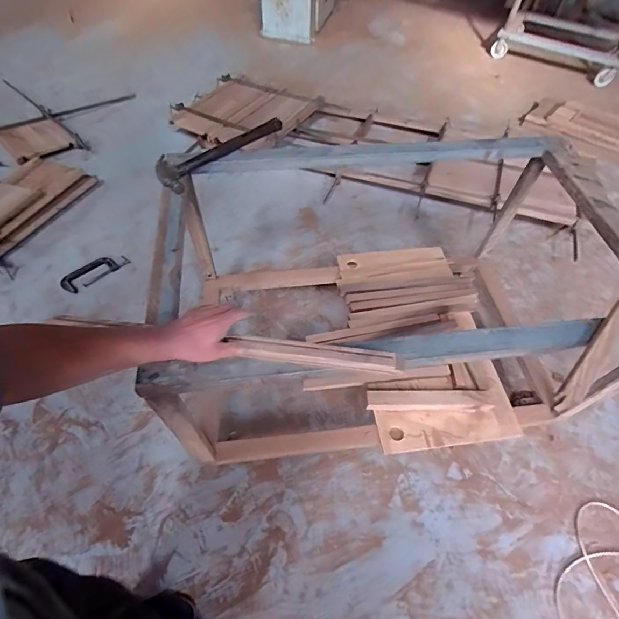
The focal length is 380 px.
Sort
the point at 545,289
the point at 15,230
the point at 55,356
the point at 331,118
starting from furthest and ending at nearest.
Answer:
the point at 331,118
the point at 545,289
the point at 15,230
the point at 55,356

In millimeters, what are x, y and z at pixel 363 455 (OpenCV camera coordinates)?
(185, 504, 1299)

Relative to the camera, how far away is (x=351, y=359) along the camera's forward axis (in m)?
0.690

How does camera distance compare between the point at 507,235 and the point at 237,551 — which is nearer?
the point at 237,551

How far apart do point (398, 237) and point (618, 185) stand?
1.427 metres

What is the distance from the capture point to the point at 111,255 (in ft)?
5.677

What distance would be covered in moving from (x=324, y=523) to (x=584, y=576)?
2.540 feet

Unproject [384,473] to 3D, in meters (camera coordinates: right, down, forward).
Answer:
(0.252, 0.550, 1.261)

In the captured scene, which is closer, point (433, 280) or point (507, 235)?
point (433, 280)

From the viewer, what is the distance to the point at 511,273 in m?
1.833

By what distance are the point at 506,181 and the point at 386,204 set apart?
0.670 m

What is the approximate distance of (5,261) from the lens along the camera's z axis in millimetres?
1538

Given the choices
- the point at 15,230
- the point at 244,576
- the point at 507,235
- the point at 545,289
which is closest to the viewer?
the point at 244,576

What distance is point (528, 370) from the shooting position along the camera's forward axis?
1.452 meters

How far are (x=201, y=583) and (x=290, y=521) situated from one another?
294 mm

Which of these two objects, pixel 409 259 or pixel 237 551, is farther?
pixel 409 259

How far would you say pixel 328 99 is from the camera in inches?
91.71

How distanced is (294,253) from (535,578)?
1.494 meters

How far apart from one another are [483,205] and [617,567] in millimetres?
1530

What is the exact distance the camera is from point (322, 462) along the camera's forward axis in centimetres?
126.9

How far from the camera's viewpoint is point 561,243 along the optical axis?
1838mm

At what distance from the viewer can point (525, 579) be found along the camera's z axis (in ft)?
3.615

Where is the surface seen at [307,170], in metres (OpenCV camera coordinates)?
(-0.010, -0.753, 2.039)
